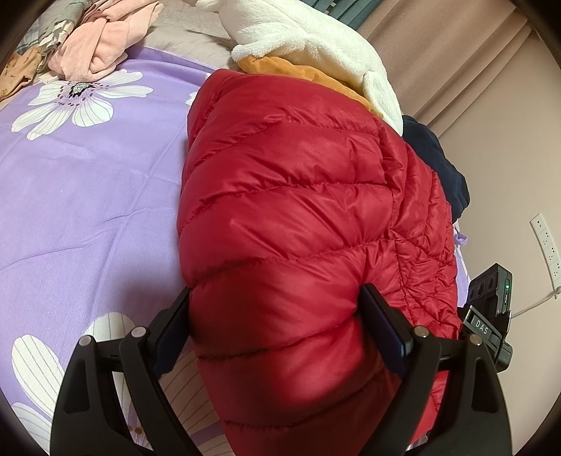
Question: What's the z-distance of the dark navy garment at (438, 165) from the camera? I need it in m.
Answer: 0.475 metres

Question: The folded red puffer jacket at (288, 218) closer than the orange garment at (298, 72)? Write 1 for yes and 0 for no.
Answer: 1

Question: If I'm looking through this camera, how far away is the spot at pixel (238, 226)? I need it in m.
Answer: 0.081 metres

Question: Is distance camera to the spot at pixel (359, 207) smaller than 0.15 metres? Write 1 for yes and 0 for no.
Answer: 1

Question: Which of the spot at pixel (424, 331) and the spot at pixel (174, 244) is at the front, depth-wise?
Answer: the spot at pixel (424, 331)

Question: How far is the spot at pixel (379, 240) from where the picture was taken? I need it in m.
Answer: 0.113 metres

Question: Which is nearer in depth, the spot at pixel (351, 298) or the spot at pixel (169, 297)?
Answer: the spot at pixel (351, 298)

